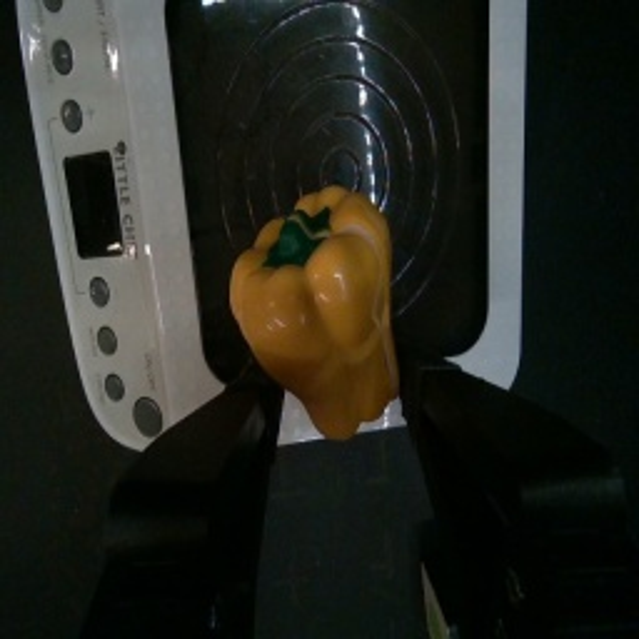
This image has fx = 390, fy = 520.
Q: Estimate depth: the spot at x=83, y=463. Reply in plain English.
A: The distance from the camera to the spot at x=83, y=463 is 0.181 m.
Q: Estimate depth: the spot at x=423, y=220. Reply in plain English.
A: The distance from the camera to the spot at x=423, y=220 is 0.152 m.
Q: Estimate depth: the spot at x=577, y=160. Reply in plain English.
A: The distance from the camera to the spot at x=577, y=160 is 0.176 m.
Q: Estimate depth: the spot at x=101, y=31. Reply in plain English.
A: The distance from the camera to the spot at x=101, y=31 is 0.132 m.
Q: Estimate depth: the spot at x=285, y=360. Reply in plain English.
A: The distance from the camera to the spot at x=285, y=360 is 0.102 m.
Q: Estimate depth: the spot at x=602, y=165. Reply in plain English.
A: The distance from the camera to the spot at x=602, y=165 is 0.178 m.
